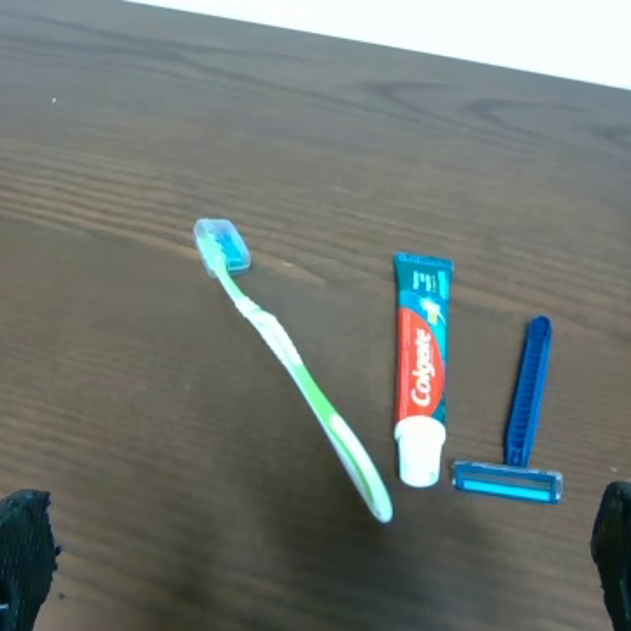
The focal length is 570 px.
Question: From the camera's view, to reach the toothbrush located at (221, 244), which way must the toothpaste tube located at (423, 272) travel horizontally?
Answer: left

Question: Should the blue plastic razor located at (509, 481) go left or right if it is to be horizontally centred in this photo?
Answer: left

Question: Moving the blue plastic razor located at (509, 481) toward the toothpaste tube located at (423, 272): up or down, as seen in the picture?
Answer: up

